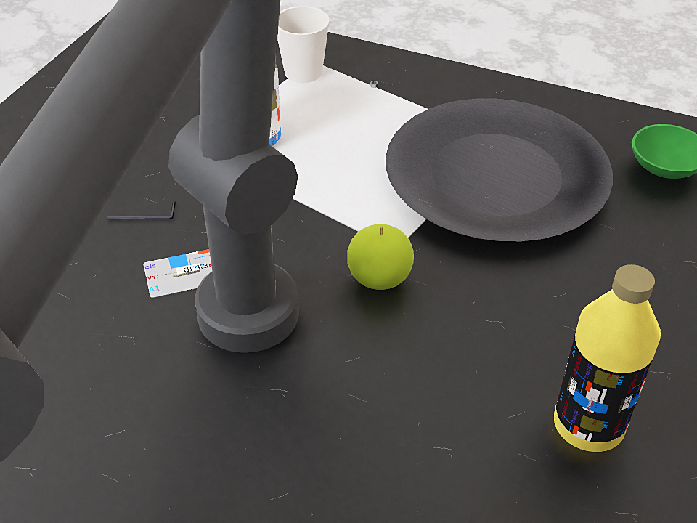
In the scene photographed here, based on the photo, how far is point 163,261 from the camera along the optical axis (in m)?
1.005

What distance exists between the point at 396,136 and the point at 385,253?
0.249 metres

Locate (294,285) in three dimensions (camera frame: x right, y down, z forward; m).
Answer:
(-0.055, 0.024, 0.936)

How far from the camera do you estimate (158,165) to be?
112.3 centimetres

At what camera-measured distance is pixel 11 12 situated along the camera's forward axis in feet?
9.868

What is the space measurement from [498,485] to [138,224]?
19.60 inches

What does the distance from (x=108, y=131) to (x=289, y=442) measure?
0.406m

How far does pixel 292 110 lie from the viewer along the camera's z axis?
120.0 cm

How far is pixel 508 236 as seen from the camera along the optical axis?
1009 mm

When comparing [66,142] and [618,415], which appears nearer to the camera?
[66,142]

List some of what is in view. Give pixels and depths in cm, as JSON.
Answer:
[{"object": "card", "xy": [177, 273], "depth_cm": 99.2}, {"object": "hex key", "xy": [146, 216], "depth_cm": 105.2}]

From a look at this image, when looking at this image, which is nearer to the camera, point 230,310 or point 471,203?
point 230,310

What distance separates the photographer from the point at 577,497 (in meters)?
0.803

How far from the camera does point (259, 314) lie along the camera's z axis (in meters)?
0.905

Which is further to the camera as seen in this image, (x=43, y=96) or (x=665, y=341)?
(x=43, y=96)

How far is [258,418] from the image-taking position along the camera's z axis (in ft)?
2.821

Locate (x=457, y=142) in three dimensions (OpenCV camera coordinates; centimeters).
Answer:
(13.5, -14.7, 114.6)

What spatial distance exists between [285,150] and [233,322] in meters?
0.313
